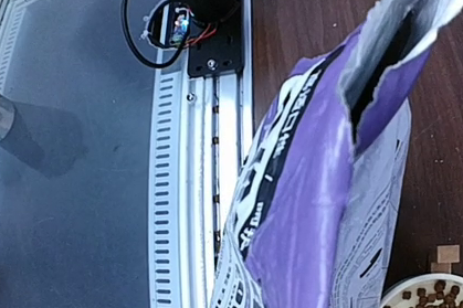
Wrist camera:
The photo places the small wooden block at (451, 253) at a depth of 11.9 inches.
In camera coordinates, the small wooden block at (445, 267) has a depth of 12.6 inches.
